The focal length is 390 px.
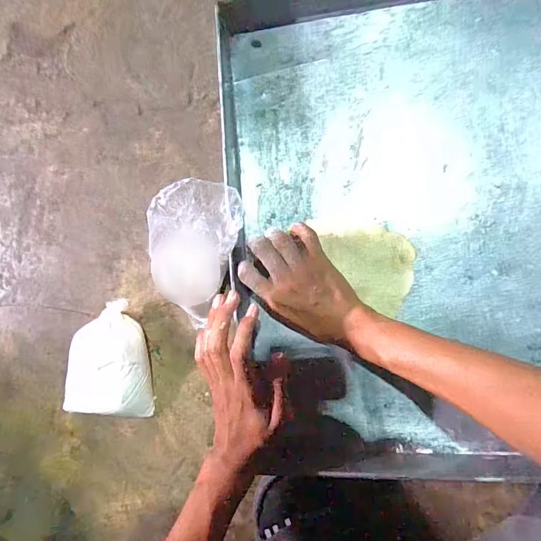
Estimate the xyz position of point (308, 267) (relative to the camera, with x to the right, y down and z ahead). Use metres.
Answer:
(0.038, -0.003, 0.392)

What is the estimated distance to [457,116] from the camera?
42.6cm

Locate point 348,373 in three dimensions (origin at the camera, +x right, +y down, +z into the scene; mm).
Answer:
(90, 119, 452)

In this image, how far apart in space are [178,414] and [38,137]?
388 millimetres

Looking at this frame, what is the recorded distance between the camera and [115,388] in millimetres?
452

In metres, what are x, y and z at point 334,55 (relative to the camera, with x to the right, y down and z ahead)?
(0.072, -0.241, 0.439)

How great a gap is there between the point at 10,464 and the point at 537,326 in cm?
69.0

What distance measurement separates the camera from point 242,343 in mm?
354

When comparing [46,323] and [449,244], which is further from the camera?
[46,323]

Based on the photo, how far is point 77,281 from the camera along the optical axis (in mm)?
492

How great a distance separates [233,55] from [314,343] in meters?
0.342

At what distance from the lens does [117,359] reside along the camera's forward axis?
0.450 metres

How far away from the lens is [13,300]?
509 millimetres

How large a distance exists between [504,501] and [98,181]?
59.3cm

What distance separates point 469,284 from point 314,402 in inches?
8.58

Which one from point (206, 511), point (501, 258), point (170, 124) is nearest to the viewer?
point (206, 511)

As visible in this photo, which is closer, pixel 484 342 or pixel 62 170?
pixel 484 342

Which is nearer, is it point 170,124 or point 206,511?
point 206,511

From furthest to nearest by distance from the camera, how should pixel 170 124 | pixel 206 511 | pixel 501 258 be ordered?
1. pixel 170 124
2. pixel 501 258
3. pixel 206 511

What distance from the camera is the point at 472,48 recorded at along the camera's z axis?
1.378 feet

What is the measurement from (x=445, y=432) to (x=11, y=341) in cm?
54.4

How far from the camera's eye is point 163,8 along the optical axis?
1.521 feet

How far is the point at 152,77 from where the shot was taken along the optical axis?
0.470m
